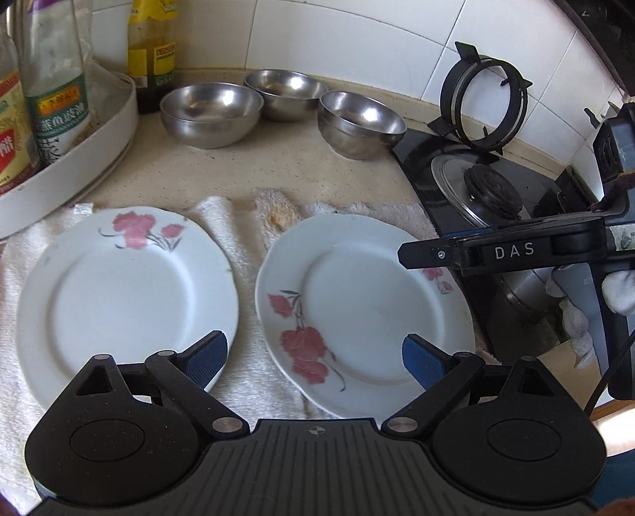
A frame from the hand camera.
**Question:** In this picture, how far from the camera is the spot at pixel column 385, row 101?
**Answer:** The spot at pixel column 385, row 101 sits about 460 mm away.

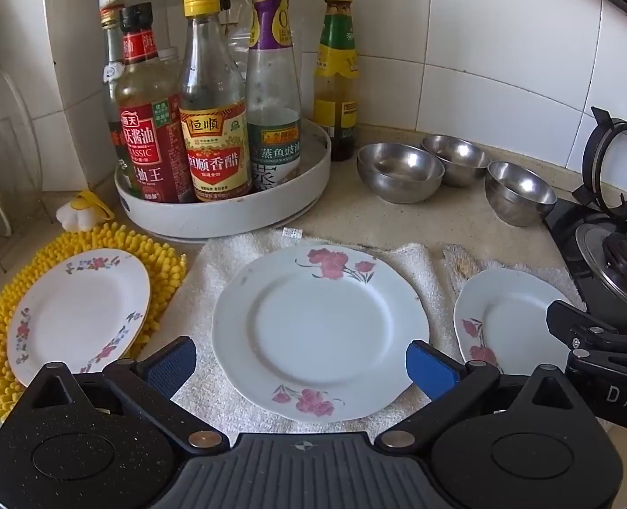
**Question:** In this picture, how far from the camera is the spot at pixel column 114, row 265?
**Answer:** The spot at pixel column 114, row 265 sits about 291 mm away.

